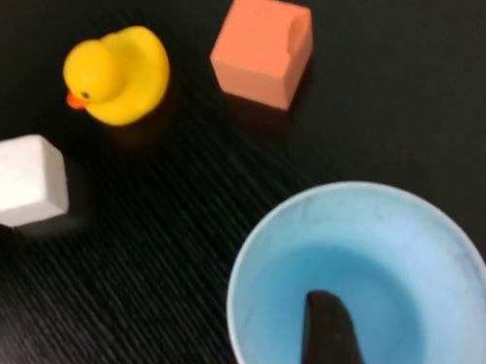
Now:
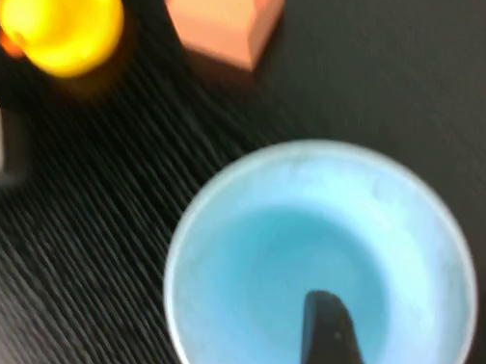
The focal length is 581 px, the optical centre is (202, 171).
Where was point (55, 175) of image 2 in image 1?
[116, 217]
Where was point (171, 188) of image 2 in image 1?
[221, 224]
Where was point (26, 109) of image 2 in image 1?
[87, 159]
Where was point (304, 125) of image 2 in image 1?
[340, 159]
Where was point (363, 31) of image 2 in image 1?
[388, 70]
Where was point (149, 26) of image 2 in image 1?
[193, 79]
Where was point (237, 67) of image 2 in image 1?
[274, 111]
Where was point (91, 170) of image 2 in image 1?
[148, 211]
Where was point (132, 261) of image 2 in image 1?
[190, 292]
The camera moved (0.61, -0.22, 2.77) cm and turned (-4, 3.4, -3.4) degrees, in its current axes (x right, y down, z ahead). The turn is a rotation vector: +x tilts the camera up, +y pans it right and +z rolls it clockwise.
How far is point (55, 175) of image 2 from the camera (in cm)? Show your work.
In image 1: (116, 217)
Lens distortion: small
Corrected for the turn = (116, 217) rotated by (4, -3.4, 3.4) degrees = (79, 170)
Disparity in x = 79 − 55 = 24 px
Pixels from centre = 79 − 202 = -123 px
Depth = (focal length × move right − pixels from centre × move ahead) ÷ disparity = (581 × 0.61 − (-123) × 2.77) ÷ 24 = (354.41 − (-340.71)) ÷ 24 = 695.12 ÷ 24 = 29.0 cm
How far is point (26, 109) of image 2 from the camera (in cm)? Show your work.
In image 1: (87, 159)
Lens distortion: small
Corrected for the turn = (87, 159) rotated by (4, -3.4, 3.4) degrees = (52, 110)
Disparity in x = 52 − 26 = 26 px
Pixels from centre = 52 − 202 = -150 px
Depth = (focal length × move right − pixels from centre × move ahead) ÷ disparity = (581 × 0.61 − (-150) × 2.77) ÷ 26 = (354.41 − (-415.5)) ÷ 26 = 769.91 ÷ 26 = 29.6 cm
